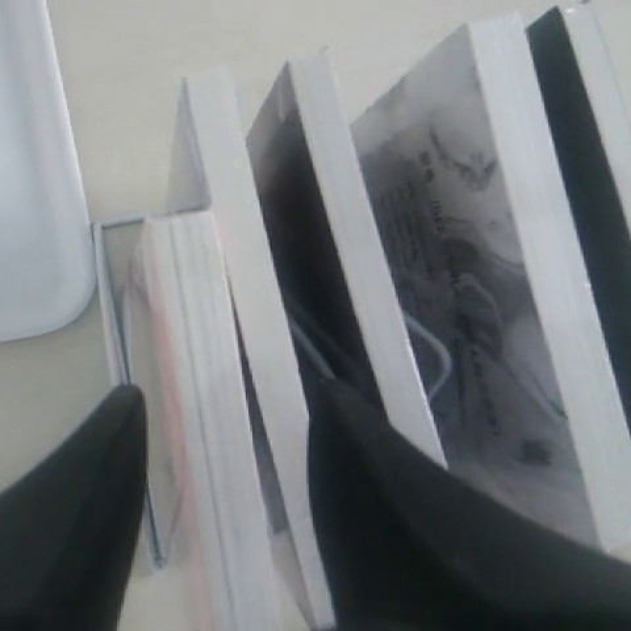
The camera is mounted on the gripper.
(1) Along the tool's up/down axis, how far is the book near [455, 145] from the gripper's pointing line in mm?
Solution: Up by 43 millimetres.
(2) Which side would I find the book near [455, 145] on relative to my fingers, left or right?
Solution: Right.
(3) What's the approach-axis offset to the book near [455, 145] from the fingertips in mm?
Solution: ~94 millimetres.
